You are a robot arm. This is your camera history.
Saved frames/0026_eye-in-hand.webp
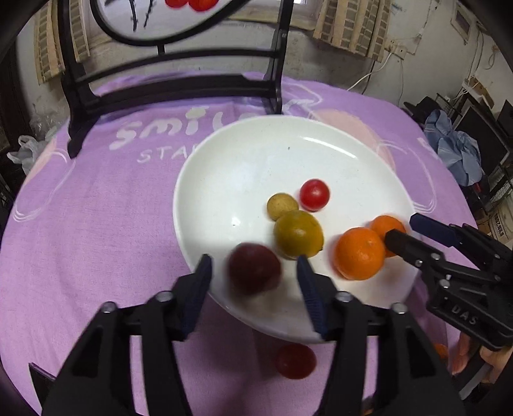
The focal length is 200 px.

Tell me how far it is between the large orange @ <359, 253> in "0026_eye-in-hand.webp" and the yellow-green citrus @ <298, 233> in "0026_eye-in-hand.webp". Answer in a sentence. The distance of the large orange @ <359, 253> in "0026_eye-in-hand.webp" from the yellow-green citrus @ <298, 233> in "0026_eye-in-hand.webp" is about 5.1cm.
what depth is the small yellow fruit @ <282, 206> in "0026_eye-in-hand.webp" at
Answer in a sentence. The estimated depth of the small yellow fruit @ <282, 206> in "0026_eye-in-hand.webp" from the camera is 16.4cm.
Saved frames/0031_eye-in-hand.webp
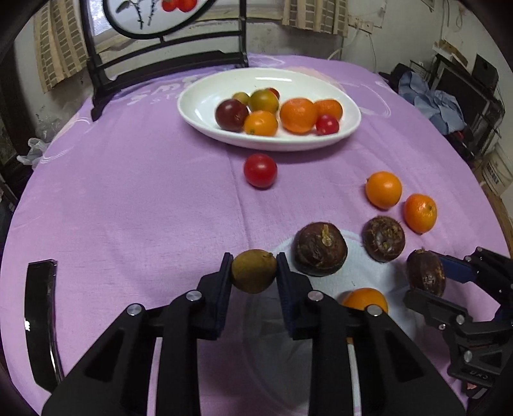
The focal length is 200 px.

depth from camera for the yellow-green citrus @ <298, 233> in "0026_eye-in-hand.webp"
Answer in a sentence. The camera is separated from the yellow-green citrus @ <298, 233> in "0026_eye-in-hand.webp" by 13.8cm.
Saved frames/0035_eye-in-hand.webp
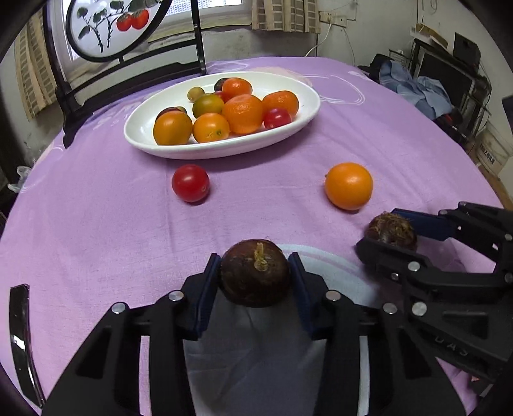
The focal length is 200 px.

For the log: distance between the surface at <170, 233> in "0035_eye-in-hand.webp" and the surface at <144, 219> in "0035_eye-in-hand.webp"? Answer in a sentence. Going straight from the surface at <170, 233> in "0035_eye-in-hand.webp" to the surface at <144, 219> in "0035_eye-in-hand.webp" covers 3.2cm.
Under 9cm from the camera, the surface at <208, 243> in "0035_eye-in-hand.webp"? No
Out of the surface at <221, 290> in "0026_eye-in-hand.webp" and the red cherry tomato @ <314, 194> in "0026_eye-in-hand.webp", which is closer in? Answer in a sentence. Weighing the surface at <221, 290> in "0026_eye-in-hand.webp" against the red cherry tomato @ <314, 194> in "0026_eye-in-hand.webp" for camera distance, the nearer is the surface at <221, 290> in "0026_eye-in-hand.webp".
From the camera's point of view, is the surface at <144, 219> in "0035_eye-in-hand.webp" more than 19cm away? No
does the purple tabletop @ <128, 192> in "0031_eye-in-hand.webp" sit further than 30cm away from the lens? No
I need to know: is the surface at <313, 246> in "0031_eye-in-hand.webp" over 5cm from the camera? Yes
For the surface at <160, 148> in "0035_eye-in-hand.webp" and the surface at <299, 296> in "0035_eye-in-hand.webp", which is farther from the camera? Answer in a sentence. Between the surface at <160, 148> in "0035_eye-in-hand.webp" and the surface at <299, 296> in "0035_eye-in-hand.webp", the one lying at greater depth is the surface at <160, 148> in "0035_eye-in-hand.webp".
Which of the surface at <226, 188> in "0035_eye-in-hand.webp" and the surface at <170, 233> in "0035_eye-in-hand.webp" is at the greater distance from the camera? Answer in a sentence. Comparing the surface at <170, 233> in "0035_eye-in-hand.webp" and the surface at <226, 188> in "0035_eye-in-hand.webp", the more distant object is the surface at <226, 188> in "0035_eye-in-hand.webp".
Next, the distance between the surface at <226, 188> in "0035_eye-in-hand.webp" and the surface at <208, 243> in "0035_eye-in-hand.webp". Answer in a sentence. The vector from the surface at <226, 188> in "0035_eye-in-hand.webp" to the surface at <208, 243> in "0035_eye-in-hand.webp" has a length of 5.2cm.
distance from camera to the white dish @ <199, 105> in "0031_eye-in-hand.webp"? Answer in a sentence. The distance from the camera to the white dish @ <199, 105> in "0031_eye-in-hand.webp" is 25.0cm.
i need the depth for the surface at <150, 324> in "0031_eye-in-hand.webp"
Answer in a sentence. The image puts the surface at <150, 324> in "0031_eye-in-hand.webp" at a depth of 6.5cm.
